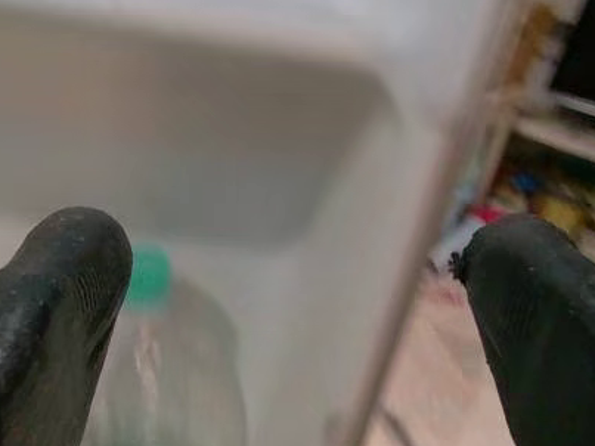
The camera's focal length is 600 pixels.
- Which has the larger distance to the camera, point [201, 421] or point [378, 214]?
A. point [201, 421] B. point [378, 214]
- A
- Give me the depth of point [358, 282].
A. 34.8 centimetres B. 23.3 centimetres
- B
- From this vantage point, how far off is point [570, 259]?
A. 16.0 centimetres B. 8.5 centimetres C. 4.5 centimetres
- B
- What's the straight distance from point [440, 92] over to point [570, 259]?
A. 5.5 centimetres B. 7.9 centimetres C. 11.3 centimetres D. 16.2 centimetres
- C
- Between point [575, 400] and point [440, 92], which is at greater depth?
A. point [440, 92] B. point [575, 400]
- A
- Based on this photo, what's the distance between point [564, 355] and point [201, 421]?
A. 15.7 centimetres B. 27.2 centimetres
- B
